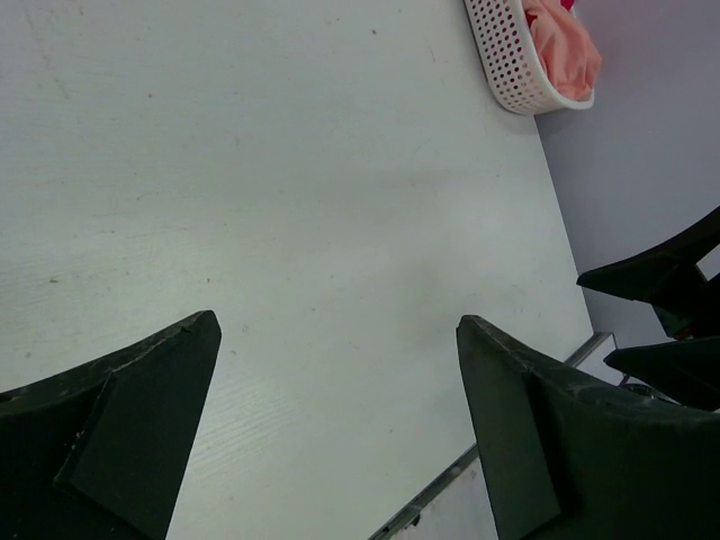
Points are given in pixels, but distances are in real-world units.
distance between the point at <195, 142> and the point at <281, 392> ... 20 centimeters
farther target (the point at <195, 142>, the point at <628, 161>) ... the point at <628, 161>
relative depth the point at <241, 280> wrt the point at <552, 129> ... -47 centimeters
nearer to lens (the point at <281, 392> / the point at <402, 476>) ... the point at <281, 392>
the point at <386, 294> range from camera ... 44 centimeters
